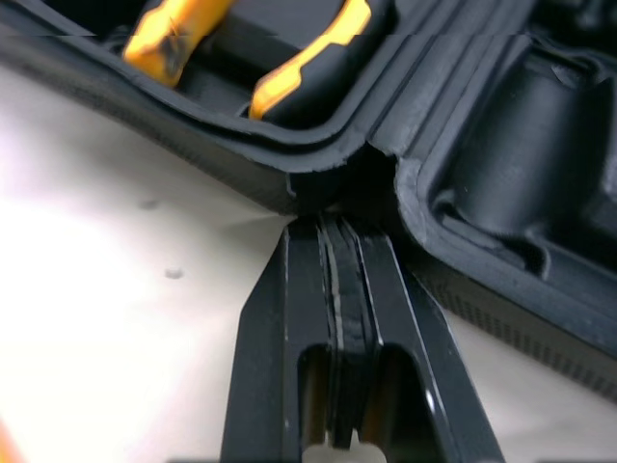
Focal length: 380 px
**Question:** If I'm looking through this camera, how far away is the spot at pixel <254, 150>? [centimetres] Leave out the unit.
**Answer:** 7.0

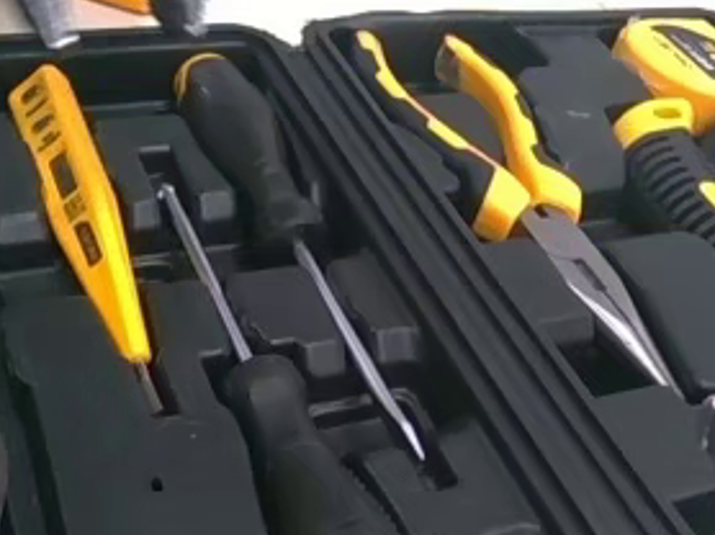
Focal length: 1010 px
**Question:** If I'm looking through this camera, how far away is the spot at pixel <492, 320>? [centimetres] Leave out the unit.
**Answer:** 25.4

